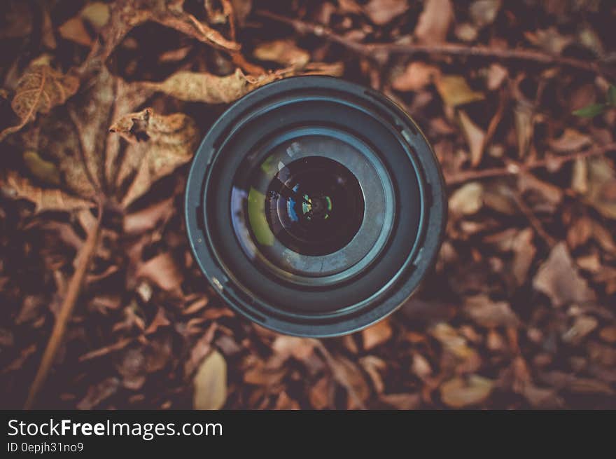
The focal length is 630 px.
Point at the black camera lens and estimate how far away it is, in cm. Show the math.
Pixel: (316, 207)
Opposite edges: (229, 108), (400, 303)
Apparent size = sqrt((400 - 229)^2 + (303 - 108)^2) = 259 px
True size ≈ 7.7 cm
Distance from the camera = focal length * true size / apparent size = 630 * 7.7 / 259 = 18.7 cm
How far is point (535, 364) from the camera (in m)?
0.230
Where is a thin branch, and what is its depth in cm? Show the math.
Pixel: (430, 49)
Opposite edges: (256, 12), (600, 69)
Apparent size = sqrt((600 - 256)^2 + (69 - 12)^2) = 349 px
True size ≈ 12.4 cm
Distance from the camera = focal length * true size / apparent size = 630 * 12.4 / 349 = 22.4 cm
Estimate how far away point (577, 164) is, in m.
0.228
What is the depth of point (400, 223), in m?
0.185
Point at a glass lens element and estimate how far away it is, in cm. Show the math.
Pixel: (314, 205)
Opposite edges: (282, 167), (346, 244)
Apparent size = sqrt((346 - 282)^2 + (244 - 167)^2) = 100 px
True size ≈ 3.0 cm
Distance from the camera = focal length * true size / apparent size = 630 * 3.0 / 100 = 18.9 cm
